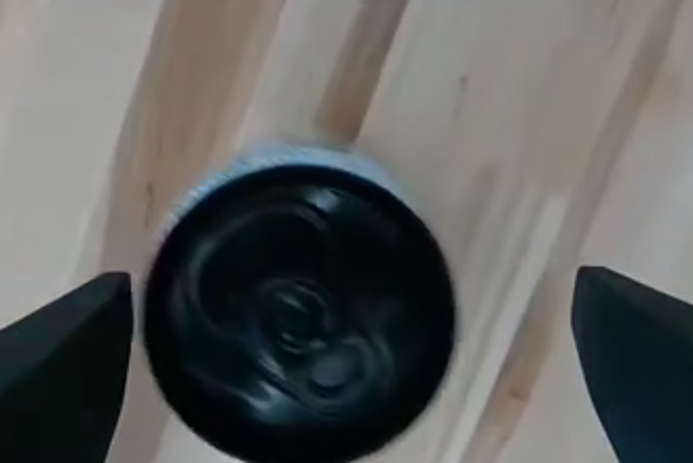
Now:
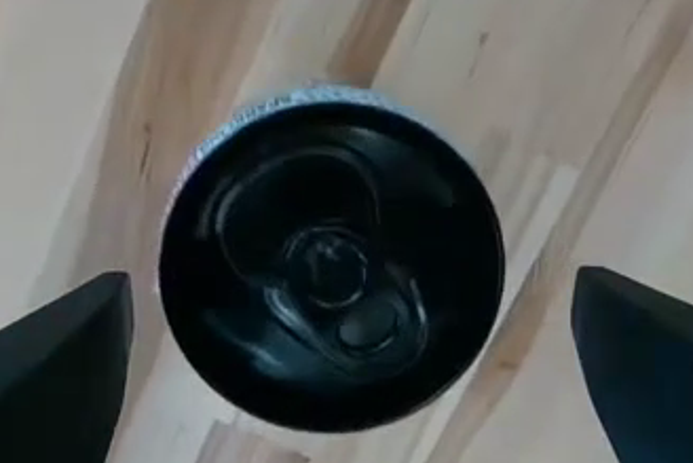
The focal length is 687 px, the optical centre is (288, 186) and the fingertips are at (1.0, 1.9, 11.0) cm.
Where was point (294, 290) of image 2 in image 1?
[265, 337]
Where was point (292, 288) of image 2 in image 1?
[263, 335]
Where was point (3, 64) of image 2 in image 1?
[10, 136]
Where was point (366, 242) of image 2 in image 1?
[328, 291]
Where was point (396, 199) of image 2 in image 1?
[349, 247]
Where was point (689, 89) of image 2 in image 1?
[669, 114]
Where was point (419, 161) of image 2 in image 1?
[373, 216]
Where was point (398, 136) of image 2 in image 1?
[354, 193]
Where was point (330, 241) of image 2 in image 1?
[293, 291]
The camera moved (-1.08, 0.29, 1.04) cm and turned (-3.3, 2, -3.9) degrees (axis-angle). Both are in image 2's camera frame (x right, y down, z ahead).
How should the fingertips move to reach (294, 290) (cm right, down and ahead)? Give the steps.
Match in image 1: (265, 337)
Lens distortion: small
Without the rotation = (265, 337) rotated by (3.3, -2, 3.9) degrees = (233, 294)
Shift in x = 233 - 294 = -61 px
Pixels from centre = 233 - 288 = -55 px
Depth = (focal length × move right - pixels from centre × move ahead) / shift = (687 × (-1.08) - (-55) × 1.04) / (-61) = (-741.96 - (-57.2)) / (-61) = -684.76 / (-61) = 11.2 cm
Right of the camera = (x - centre x) × depth / focal length = (294 - 288) × 11.2 / 687 = 0.1 cm
Down from the camera = (y - centre y) × depth / focal length = (290 - 186) × 11.2 / 687 = 1.7 cm
Offset = (right, down, depth) - fingertips = (0.1, 1.7, 11.2) - (1.0, 1.9, 11.0) = (-0.9, -0.2, 0.2) cm
Would closing now pinch that exact spot? yes
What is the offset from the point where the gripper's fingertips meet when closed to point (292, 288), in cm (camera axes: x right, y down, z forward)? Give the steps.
Match in image 1: (263, 335)
Lens distortion: small
Without the rotation = (263, 335) rotated by (3.3, -2, 3.9) degrees = (231, 292)
Shift in x = 231 - 292 = -61 px
Pixels from centre = 231 - 288 = -57 px
Depth = (focal length × move right - pixels from centre × move ahead) / shift = (687 × (-1.08) - (-57) × 1.04) / (-61) = (-741.96 - (-59.28)) / (-61) = -682.68 / (-61) = 11.2 cm
Right of the camera = (x - centre x) × depth / focal length = (292 - 288) × 11.2 / 687 = 0.1 cm
Down from the camera = (y - centre y) × depth / focal length = (288 - 186) × 11.2 / 687 = 1.7 cm
Offset = (right, down, depth) - fingertips = (0.1, 1.7, 11.2) - (1.0, 1.9, 11.0) = (-0.9, -0.2, 0.2) cm
Would closing now pinch that exact spot? yes
